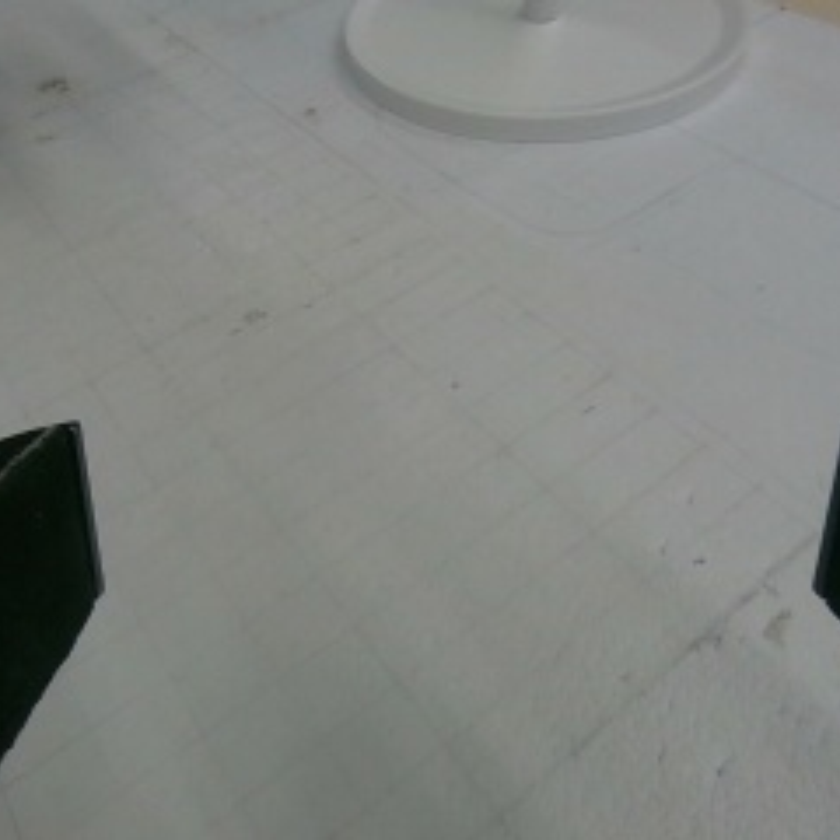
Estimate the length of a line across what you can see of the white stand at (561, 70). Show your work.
True size: about 17.9 cm
Edges: (355, 70), (733, 70)
Size in pixels = 733 - 355 = 378 px
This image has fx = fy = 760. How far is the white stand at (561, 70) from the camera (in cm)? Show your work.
Depth = focal length * true size / size in pixels = 760 * 17.9 / 378 = 36.0 cm
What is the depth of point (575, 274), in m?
0.29
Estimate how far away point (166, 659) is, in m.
0.21
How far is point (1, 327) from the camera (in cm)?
29.9
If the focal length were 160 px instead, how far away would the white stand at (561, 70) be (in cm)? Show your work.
Depth = focal length * true size / size in pixels = 160 * 17.9 / 378 = 7.6 cm
